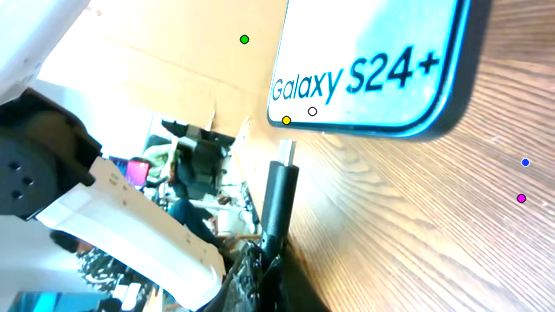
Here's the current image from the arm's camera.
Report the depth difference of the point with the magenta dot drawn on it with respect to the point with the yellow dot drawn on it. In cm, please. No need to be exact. 13 cm more distance.
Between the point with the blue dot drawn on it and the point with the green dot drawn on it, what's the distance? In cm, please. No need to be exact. Roughly 69 cm in a straight line.
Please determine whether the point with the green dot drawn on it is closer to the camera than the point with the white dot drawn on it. no
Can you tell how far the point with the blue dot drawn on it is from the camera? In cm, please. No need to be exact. The point with the blue dot drawn on it sits about 23 cm away.
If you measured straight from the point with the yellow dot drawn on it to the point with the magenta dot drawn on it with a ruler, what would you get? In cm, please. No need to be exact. Roughly 23 cm.
